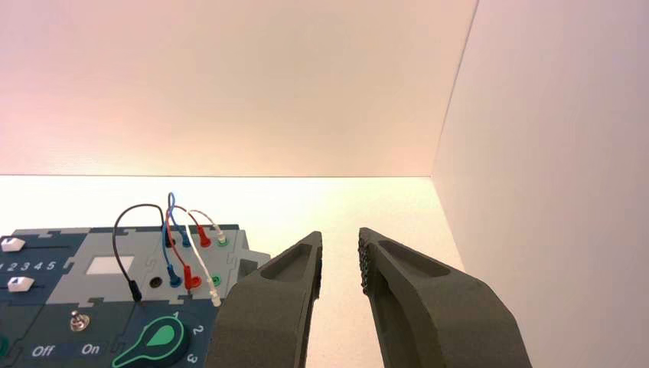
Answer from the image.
Depth estimate for point column 590, row 42, please. In inches, please. 11.2 in.
Is point column 601, row 316 set back farther from the camera than point column 271, row 153? Yes or no? No.
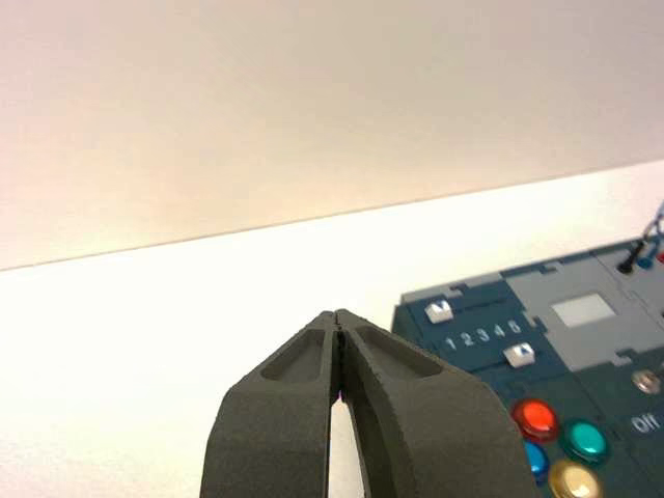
Depth estimate for point column 574, row 221, please. In inches, please. 23.9 in.
Is point column 217, row 101 set back farther from the camera than point column 466, row 419? Yes or no? Yes.
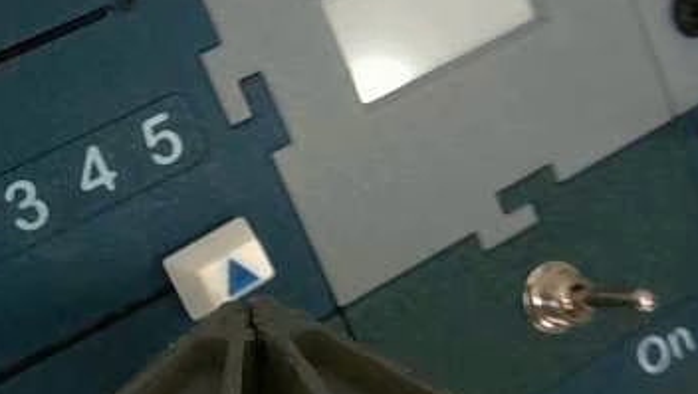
Depth estimate for point column 506, row 262, please. In inches, please. 8.1 in.
Is point column 332, row 288 set back farther from the camera than point column 623, row 260? Yes or no? No.
